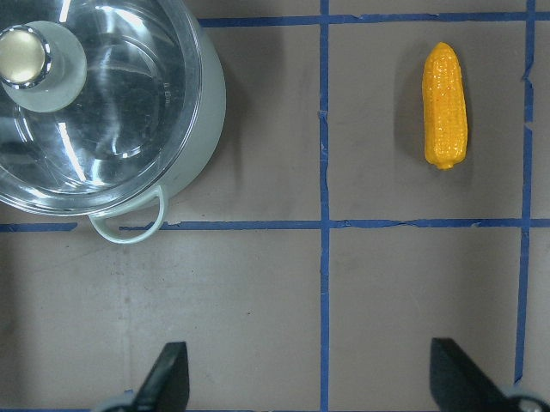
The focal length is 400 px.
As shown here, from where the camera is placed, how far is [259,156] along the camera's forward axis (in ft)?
1.547

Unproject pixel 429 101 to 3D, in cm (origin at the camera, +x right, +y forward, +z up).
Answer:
(16.2, 43.2, 11.1)

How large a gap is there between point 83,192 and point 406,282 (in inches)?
14.38

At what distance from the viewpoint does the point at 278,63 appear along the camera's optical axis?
18.22 inches

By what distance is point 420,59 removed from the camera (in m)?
0.458

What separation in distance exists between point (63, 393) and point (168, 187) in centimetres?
33.2

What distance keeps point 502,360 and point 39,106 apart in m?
0.555

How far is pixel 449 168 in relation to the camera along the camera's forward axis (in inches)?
18.34

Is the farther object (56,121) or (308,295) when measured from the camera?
(308,295)

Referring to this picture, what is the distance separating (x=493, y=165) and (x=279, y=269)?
0.280 metres

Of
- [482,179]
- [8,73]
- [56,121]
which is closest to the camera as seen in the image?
[8,73]

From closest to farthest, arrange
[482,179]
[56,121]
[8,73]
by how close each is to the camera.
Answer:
[8,73] < [56,121] < [482,179]

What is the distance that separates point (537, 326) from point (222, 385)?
0.391 m

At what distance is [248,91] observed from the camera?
1.530 ft

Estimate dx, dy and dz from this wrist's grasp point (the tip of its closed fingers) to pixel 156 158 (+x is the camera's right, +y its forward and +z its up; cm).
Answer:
(-12.0, 19.1, 10.0)

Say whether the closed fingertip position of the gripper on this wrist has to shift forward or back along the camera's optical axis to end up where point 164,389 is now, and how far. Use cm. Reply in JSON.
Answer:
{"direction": "back", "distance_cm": 4.3}

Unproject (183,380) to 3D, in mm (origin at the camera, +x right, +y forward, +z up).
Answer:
(-34, 139, -62)

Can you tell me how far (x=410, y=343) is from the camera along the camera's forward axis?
0.482 m

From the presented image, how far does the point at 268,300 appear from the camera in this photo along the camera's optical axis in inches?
19.03

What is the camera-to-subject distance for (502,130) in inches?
18.16

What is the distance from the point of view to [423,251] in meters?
0.474

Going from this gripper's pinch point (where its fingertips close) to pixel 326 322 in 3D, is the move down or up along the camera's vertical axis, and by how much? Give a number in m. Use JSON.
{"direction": "down", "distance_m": 0.085}

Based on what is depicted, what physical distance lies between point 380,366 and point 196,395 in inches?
9.08

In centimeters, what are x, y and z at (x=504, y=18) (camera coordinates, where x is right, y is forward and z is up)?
(25.7, 45.2, 21.2)

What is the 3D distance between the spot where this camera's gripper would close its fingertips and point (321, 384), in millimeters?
370

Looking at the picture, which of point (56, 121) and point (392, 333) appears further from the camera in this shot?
point (392, 333)

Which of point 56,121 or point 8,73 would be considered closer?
point 8,73
